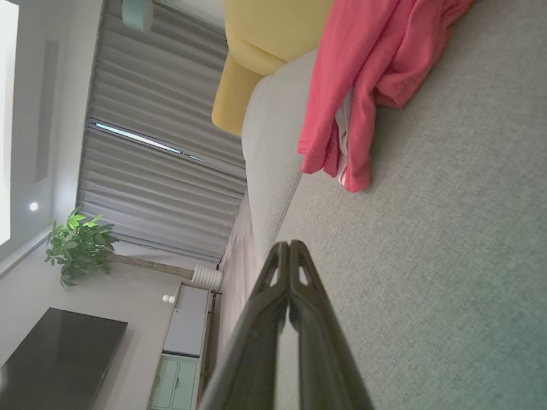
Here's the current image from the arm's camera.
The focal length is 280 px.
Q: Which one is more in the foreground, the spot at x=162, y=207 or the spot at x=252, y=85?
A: The spot at x=252, y=85.
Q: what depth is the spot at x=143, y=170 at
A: 12.2 feet.
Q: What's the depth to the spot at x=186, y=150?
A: 12.1 feet.
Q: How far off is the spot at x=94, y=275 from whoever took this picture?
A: 10.5 feet.
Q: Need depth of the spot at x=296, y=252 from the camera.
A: 0.3 feet.
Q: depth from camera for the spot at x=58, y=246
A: 10.0 feet.
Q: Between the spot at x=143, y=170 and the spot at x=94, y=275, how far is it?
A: 4.6 feet.
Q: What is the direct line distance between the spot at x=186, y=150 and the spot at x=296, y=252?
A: 12.5 feet.
